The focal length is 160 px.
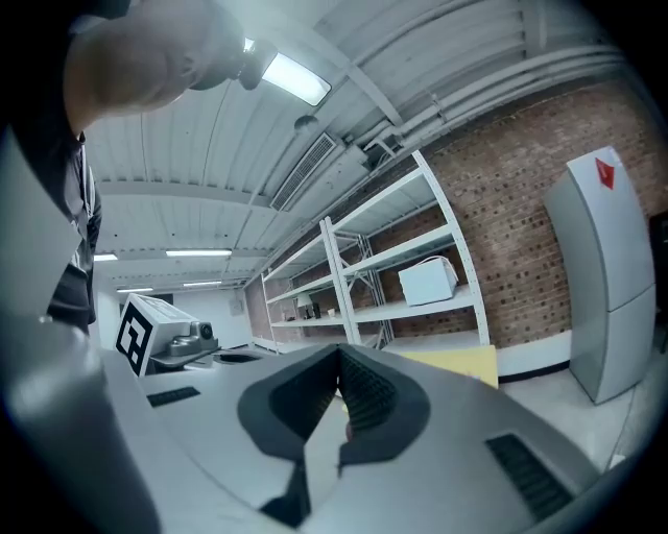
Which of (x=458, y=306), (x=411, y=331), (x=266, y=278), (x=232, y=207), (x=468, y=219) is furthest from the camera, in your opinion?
(x=266, y=278)

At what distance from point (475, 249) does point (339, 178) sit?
1.66 m

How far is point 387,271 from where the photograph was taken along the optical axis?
179.2 centimetres

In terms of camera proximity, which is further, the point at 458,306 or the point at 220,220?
the point at 220,220

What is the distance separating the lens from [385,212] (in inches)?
55.35

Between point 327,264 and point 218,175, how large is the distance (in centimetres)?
202.3

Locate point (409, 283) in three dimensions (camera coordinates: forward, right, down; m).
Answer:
(1.001, 0.488, 0.101)

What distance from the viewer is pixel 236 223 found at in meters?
2.63

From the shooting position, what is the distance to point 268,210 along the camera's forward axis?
7.406ft

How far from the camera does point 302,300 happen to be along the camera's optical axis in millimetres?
2196

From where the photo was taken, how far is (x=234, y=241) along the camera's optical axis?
10.617 feet

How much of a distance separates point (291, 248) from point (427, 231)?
2897mm

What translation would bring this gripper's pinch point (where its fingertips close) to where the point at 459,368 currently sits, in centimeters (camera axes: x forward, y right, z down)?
(45.0, 58.8, 42.4)

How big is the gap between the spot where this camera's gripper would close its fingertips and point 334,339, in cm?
249.7

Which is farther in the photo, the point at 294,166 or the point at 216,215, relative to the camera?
the point at 216,215

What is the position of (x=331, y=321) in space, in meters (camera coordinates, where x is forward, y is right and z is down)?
(1.547, -0.058, 0.544)

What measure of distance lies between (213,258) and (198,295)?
3.01 m

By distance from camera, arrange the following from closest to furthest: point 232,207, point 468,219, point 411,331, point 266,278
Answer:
1. point 468,219
2. point 411,331
3. point 232,207
4. point 266,278

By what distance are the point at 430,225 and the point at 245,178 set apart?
2.30 m

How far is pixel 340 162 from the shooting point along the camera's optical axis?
151.9 cm

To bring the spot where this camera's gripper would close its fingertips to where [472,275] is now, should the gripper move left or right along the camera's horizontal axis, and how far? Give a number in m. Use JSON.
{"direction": "right", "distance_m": 0.747}

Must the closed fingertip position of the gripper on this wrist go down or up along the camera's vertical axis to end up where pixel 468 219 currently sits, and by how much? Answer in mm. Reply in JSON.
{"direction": "up", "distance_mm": 507}

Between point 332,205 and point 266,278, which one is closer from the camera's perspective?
point 332,205

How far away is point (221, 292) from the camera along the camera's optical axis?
600.4cm

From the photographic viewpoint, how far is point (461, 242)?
0.74 m

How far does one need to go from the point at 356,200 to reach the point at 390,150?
2.709ft

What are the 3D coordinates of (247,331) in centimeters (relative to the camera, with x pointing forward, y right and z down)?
(629.4, -403.3, 285.1)
